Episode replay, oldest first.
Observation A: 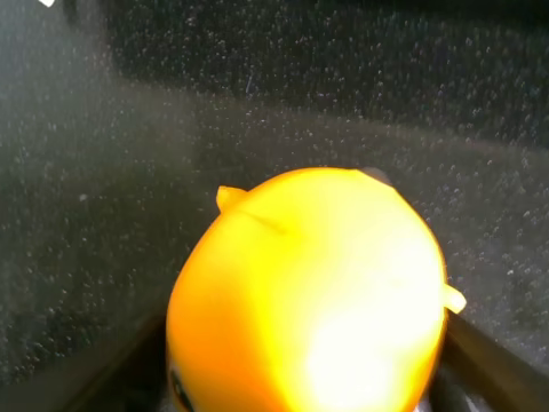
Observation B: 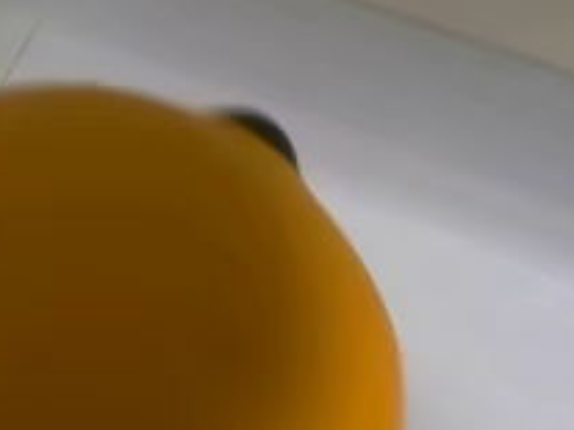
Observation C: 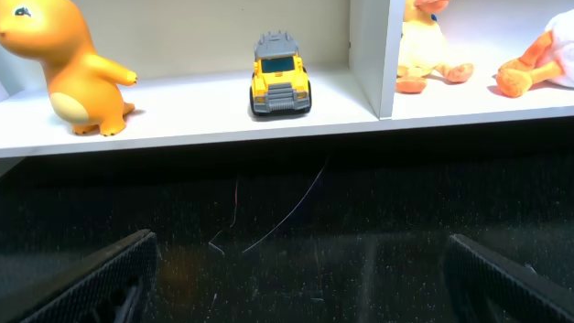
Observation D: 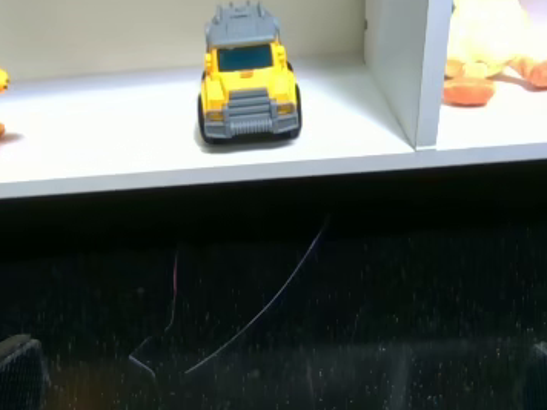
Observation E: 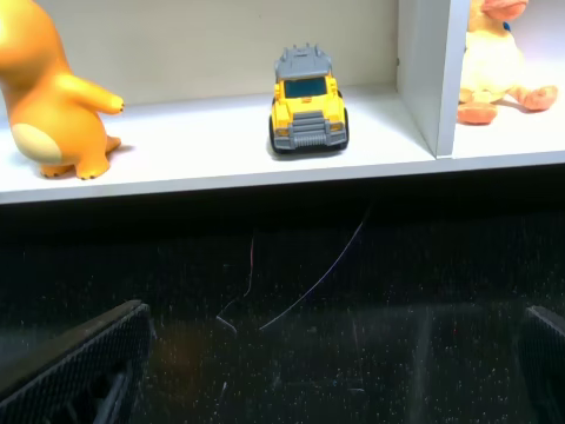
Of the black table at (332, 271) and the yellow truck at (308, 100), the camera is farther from the black table.
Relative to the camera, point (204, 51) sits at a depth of 442 mm.
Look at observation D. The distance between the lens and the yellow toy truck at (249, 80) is 270 mm.
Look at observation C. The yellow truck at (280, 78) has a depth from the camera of 268 mm.
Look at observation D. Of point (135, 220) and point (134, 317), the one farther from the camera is point (135, 220).
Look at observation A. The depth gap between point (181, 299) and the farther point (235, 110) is 159 mm.
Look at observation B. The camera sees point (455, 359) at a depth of 208 mm.
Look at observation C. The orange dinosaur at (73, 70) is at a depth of 273 mm.
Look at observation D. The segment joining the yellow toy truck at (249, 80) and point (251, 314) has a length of 148 mm.
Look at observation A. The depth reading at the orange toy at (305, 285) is 68 mm.
